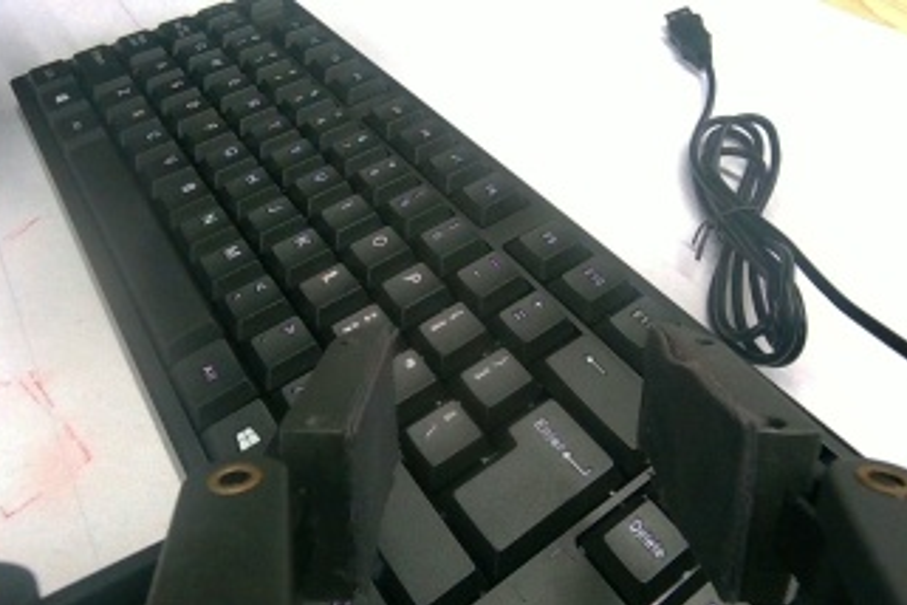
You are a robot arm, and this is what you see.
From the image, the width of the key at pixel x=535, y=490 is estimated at 19 millimeters.
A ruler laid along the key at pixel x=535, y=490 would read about 35 millimeters.
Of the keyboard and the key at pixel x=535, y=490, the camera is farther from the keyboard.
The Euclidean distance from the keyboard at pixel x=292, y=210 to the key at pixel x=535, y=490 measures 117 millimeters.
